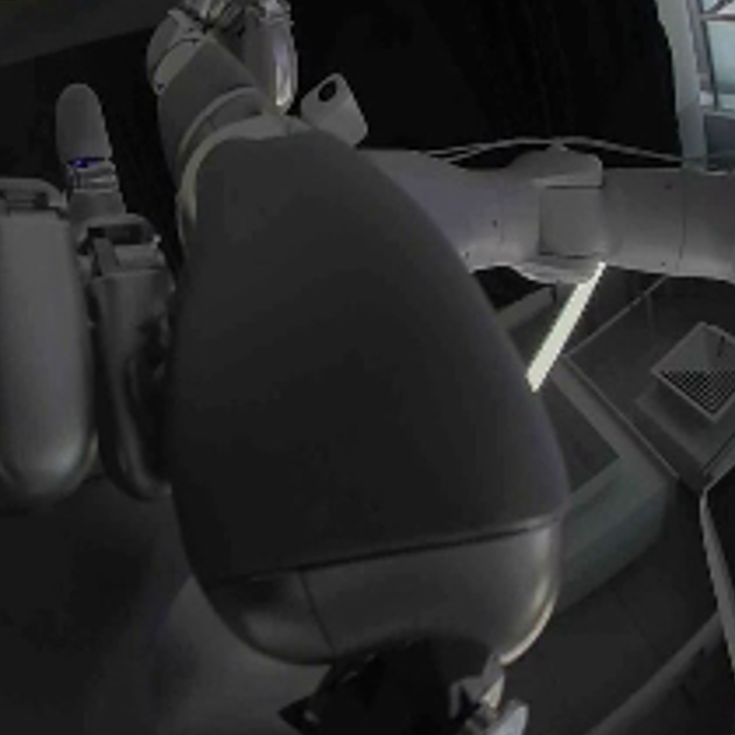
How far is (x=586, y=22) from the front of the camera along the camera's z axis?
4.140ft

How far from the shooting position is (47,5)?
246mm

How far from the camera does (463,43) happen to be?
120.2 cm

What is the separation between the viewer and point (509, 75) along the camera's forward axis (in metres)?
1.29

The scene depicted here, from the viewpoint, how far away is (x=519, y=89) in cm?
131.1

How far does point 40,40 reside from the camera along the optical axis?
1.004 feet

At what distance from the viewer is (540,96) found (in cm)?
131.9
